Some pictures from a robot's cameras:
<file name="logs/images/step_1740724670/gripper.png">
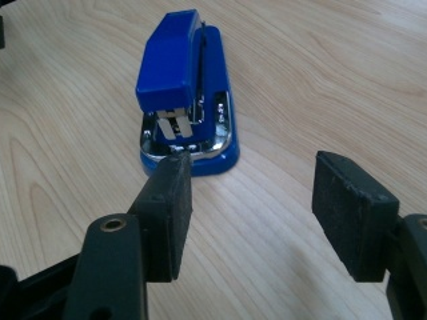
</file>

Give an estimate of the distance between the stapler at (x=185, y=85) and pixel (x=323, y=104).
roughly 4.0 inches
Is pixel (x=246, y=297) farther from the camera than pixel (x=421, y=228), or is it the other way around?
pixel (x=246, y=297)
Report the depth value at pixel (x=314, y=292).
roughly 4.9 inches
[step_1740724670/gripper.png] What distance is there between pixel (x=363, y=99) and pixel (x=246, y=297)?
roughly 5.5 inches
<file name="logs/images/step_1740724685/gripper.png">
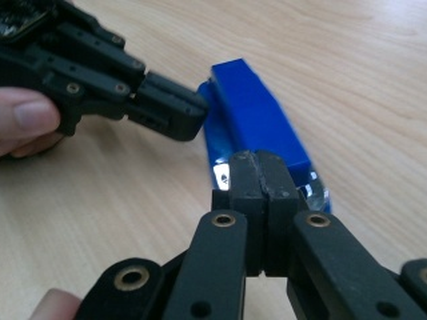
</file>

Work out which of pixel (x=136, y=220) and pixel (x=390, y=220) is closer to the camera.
pixel (x=390, y=220)
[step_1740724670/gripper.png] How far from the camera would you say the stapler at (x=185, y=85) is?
roughly 5.0 inches
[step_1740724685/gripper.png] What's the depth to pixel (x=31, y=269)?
roughly 6.5 inches
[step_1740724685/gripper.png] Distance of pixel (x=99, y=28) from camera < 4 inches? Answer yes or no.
no
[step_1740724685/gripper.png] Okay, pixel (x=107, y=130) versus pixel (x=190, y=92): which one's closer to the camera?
pixel (x=190, y=92)
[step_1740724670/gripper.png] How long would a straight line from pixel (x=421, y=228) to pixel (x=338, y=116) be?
roughly 5.0 inches
